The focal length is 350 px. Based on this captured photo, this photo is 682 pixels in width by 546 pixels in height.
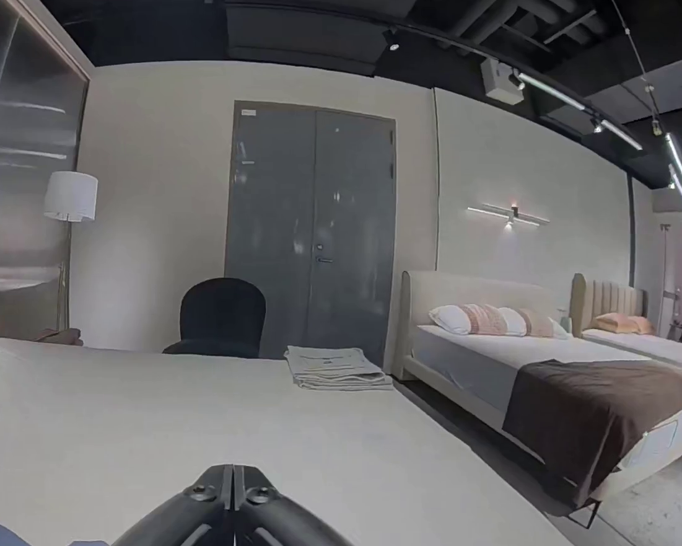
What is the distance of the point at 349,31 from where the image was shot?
7.968ft

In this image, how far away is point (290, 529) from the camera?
0.07m

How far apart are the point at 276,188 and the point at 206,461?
8.407 feet

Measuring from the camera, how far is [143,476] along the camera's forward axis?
0.42 metres

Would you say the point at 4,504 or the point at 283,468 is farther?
the point at 283,468

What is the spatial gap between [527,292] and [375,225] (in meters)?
1.68

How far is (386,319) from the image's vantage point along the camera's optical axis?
3.12 metres

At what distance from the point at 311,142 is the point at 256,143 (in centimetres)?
46.9

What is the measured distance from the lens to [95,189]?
1.86 metres

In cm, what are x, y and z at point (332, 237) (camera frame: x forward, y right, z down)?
(297.5, -6.2, -29.6)

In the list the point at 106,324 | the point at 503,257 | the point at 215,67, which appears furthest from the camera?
the point at 503,257

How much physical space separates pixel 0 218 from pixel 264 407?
202.6 centimetres

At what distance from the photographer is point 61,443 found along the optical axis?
43.0cm

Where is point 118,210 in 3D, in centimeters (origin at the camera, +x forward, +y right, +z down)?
(243.0, -175.5, -56.2)

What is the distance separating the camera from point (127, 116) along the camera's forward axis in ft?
8.10

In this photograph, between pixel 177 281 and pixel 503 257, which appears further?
pixel 503 257

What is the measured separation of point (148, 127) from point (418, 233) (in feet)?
8.25

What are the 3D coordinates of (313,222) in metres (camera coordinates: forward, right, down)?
(2.928, -0.217, -0.417)

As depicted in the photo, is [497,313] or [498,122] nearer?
[497,313]

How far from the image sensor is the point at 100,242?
2368 millimetres

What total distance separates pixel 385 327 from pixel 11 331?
2.93 meters

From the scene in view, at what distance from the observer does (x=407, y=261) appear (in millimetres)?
3165

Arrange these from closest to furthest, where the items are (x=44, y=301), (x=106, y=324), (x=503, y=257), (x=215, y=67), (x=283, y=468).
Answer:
(x=283, y=468) < (x=44, y=301) < (x=106, y=324) < (x=215, y=67) < (x=503, y=257)
